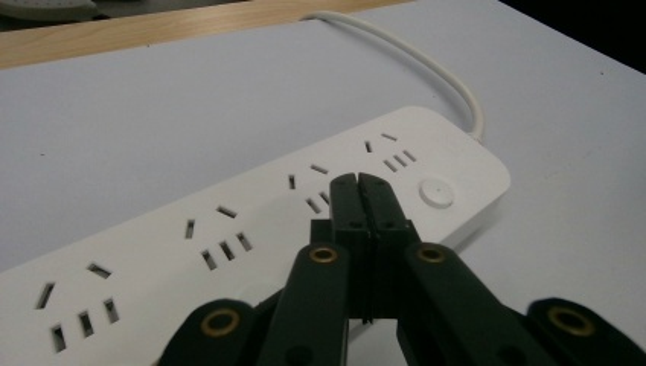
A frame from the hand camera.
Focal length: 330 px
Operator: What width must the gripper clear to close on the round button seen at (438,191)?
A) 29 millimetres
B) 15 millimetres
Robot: B
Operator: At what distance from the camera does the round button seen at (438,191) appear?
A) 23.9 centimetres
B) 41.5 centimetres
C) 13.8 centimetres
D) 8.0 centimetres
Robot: C
